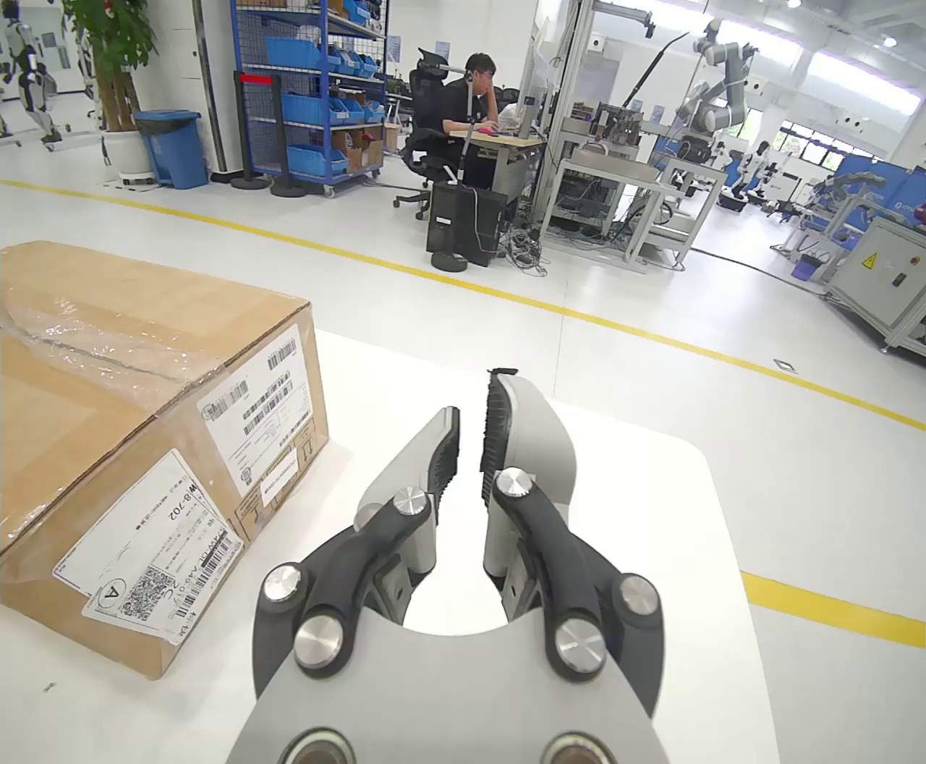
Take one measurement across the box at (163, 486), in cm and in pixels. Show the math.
True size ≈ 30.9 cm
Edges: (163, 267), (163, 671)
Size in pixels = 671 - 267 = 404 px
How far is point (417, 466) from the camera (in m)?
0.100
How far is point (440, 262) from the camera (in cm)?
220.1
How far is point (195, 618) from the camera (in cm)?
24.8
